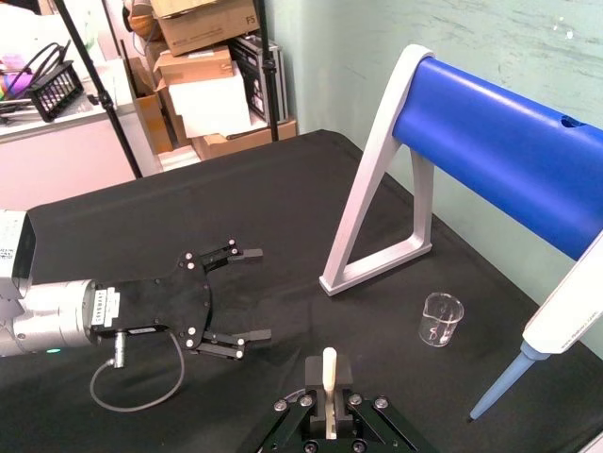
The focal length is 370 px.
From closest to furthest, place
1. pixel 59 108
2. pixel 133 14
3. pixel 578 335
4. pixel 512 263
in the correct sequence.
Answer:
pixel 578 335, pixel 512 263, pixel 59 108, pixel 133 14

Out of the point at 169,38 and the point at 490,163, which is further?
the point at 169,38

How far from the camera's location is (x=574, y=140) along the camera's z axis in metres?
0.216

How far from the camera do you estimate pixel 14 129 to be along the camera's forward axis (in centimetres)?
95.2

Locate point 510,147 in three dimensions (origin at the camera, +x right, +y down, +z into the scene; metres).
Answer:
(0.138, -0.057, 0.249)

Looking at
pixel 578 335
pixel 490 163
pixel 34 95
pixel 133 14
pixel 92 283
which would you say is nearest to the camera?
pixel 578 335

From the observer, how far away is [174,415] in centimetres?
36.3

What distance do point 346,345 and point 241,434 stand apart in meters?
0.139

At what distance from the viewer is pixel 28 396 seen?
38.1cm

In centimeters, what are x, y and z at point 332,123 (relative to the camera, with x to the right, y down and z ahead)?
(9.8, -39.8, 135.0)

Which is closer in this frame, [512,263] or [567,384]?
[567,384]

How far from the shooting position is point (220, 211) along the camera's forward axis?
1.907 ft

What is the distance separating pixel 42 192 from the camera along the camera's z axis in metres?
1.079

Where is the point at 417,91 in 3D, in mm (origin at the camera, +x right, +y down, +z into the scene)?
(94, -118, 308)

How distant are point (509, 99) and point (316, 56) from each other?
117.2cm

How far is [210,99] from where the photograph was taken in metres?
1.526

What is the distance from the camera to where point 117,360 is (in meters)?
0.301

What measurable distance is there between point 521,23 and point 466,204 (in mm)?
371

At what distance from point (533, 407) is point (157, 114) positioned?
2.072 metres

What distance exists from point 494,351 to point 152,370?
1.216 ft

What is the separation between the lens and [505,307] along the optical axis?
0.442 meters

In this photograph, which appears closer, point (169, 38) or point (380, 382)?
point (380, 382)

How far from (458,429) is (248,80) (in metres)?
1.562
